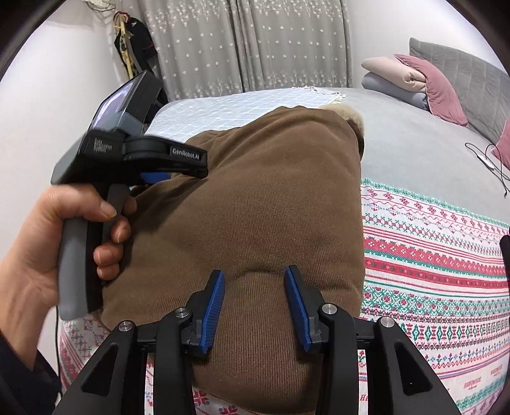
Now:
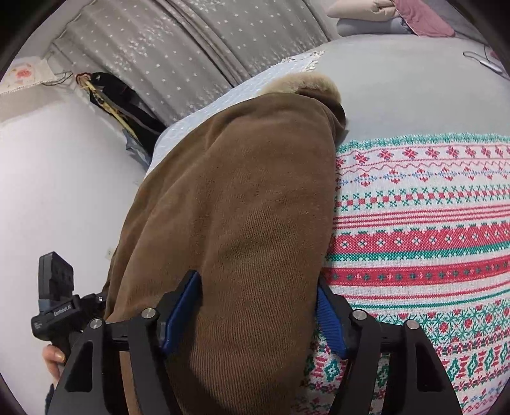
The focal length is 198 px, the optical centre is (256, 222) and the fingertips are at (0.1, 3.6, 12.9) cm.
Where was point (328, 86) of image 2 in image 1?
[362, 125]
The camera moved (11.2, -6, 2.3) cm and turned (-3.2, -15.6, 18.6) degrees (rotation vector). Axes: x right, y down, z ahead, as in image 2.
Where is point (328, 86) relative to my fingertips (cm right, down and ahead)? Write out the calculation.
In image 1: (362, 125)
Lens distortion: too large to triangulate
Estimated depth: about 21.5 cm
Right of the camera: about 10.1 cm
Down from the camera: about -19.1 cm
Offset = (right, down, depth) - fingertips = (10.1, -19.1, 21.5) - (0.1, 3.6, 12.9) = (10.0, -22.7, 8.6) cm
Would the fingertips close on that exact spot? no
